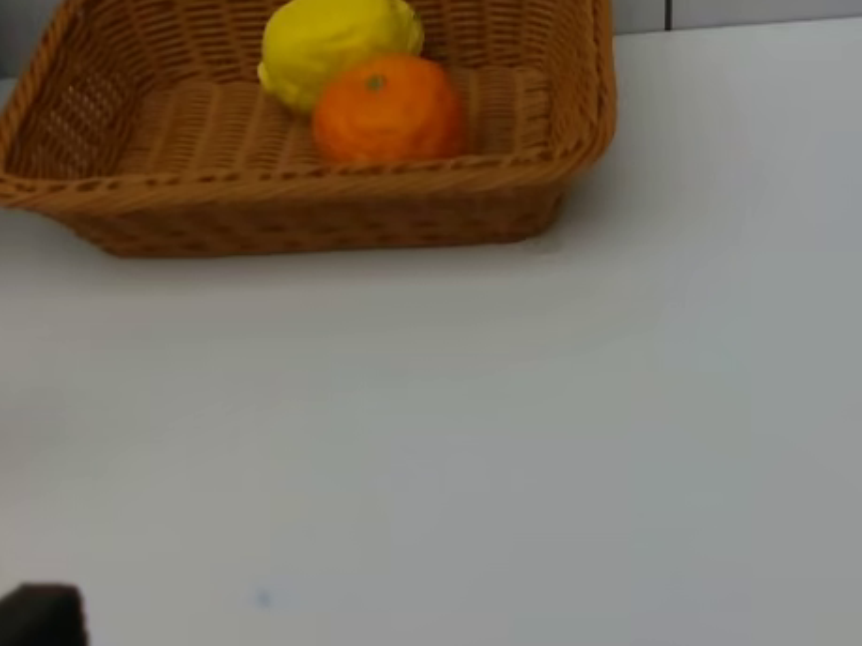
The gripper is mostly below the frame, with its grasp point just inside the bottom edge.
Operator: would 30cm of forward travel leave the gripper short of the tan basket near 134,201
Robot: yes
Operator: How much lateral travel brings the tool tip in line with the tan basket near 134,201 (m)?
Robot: 0.172 to the left
